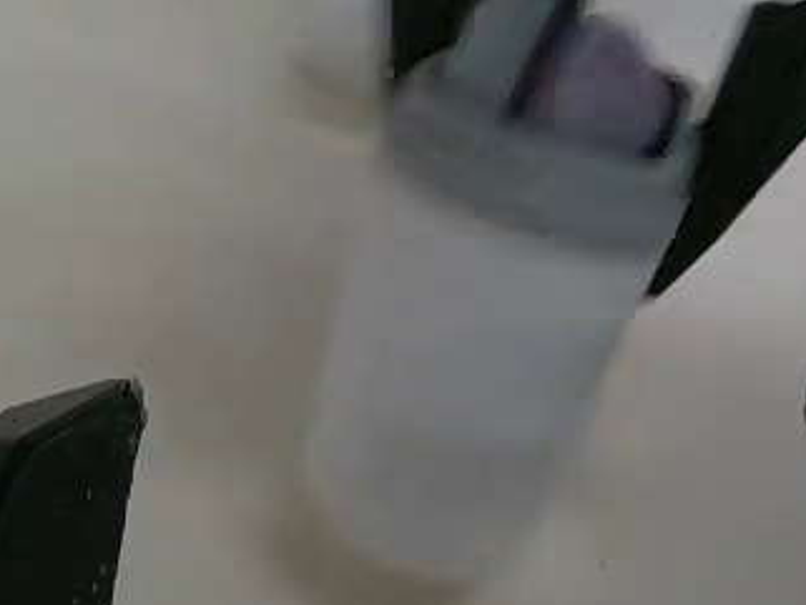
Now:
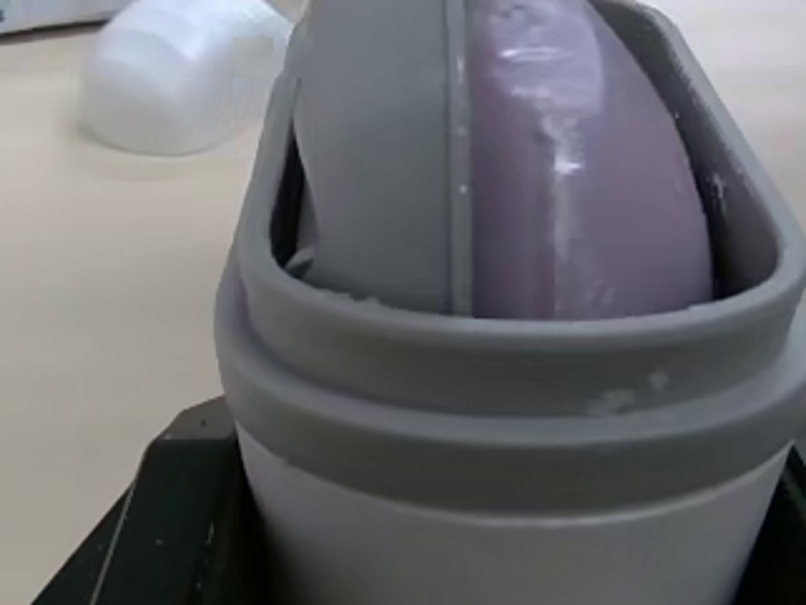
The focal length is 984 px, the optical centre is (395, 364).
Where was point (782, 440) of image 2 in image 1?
on the gripper
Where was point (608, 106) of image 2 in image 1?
moved
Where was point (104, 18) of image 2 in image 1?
out of view
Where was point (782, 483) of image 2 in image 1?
on the gripper
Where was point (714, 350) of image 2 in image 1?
on the gripper
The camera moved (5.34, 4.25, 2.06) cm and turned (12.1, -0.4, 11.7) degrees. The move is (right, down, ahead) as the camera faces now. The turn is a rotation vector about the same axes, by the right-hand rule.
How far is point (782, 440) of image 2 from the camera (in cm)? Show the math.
Match in image 1: it moves with the camera, so can't triangulate
Depth by eye ≈ 6.5 cm
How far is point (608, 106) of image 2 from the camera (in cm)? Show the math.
Match in image 1: it moved, so can't triangulate
Depth by eye ≈ 6.8 cm
